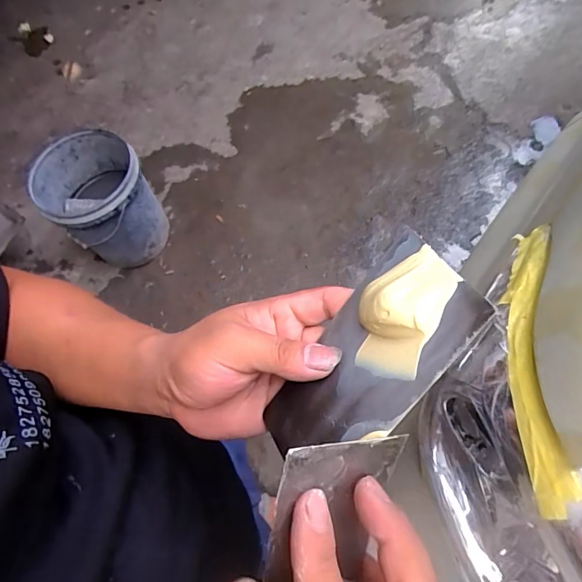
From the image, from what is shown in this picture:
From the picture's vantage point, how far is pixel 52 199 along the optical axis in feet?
4.389

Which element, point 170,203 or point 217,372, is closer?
point 217,372

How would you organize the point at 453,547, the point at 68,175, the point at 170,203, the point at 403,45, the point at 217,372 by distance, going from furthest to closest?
the point at 403,45
the point at 170,203
the point at 68,175
the point at 453,547
the point at 217,372

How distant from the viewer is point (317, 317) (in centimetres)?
25.6

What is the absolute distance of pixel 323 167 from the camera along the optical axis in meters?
1.646

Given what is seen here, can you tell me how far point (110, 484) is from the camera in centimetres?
26.3

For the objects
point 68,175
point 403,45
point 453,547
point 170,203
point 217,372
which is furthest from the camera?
point 403,45

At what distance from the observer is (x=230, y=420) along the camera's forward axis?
256 mm

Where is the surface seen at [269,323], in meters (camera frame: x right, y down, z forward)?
(-0.012, 0.019, 0.255)

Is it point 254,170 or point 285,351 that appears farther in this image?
point 254,170

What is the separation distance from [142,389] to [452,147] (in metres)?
1.656

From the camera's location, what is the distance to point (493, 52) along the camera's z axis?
1.777 metres

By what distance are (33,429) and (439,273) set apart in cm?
22.8

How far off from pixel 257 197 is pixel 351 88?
586 mm

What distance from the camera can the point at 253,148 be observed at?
64.06 inches

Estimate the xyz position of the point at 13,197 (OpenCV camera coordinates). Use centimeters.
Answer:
(-109.9, -37.2, 170.5)

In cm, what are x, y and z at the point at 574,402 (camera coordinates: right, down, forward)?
(14.8, 5.8, 22.5)

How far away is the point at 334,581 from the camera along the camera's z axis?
0.161 metres

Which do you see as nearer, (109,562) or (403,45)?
(109,562)

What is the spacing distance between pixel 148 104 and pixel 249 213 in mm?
646

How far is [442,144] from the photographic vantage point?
62.32 inches

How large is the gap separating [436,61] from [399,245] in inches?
72.41

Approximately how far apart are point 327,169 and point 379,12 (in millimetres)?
806
